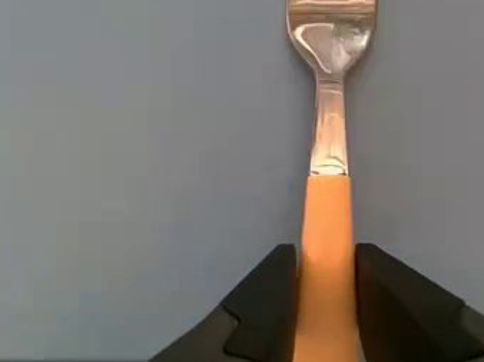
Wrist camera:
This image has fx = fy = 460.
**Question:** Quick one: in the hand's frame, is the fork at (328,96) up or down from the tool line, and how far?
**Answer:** Go 35 millimeters up.

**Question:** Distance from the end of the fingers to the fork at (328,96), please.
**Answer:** My estimate: 39 millimeters.

